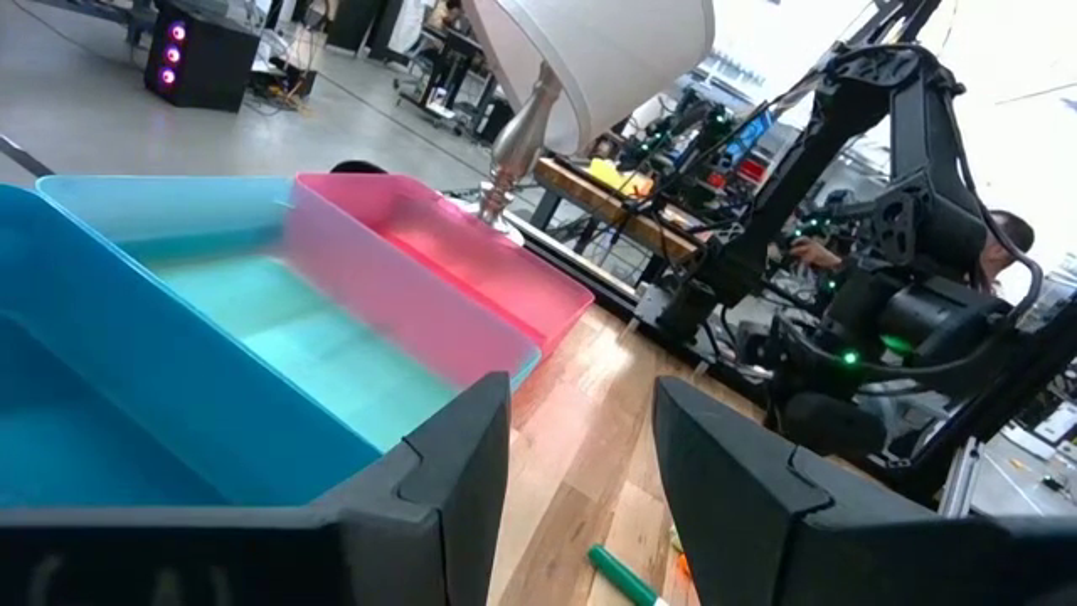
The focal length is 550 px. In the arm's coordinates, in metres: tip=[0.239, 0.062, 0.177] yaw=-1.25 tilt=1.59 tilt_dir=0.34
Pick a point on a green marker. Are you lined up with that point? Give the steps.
Green marker: at (615, 571)
Going straight down, the gripper lands: below the image
Error right in the image ≈ 0.122 m
Error up in the image ≈ 0.160 m
Image right, in the arm's axes = (cos(yaw), sin(yaw)) = (cos(-1.25), sin(-1.25)) = (0.315, -0.949)
Image up, in the arm's axes = (-sin(yaw), cos(yaw)) = (0.949, 0.315)
Move = error right × image right + error up × image up = 0.122 × (0.315, -0.949) + 0.160 × (0.949, 0.315) = (0.190, -0.065) m
Goal = tip + move = (0.239, 0.062) + (0.190, -0.065) = (0.429, -0.003) m
Distance to move = √(0.190² + (-0.065)²) = 0.201 m
Lined up (within 0.02 m)? 0.201 ≥ 0.02, so no
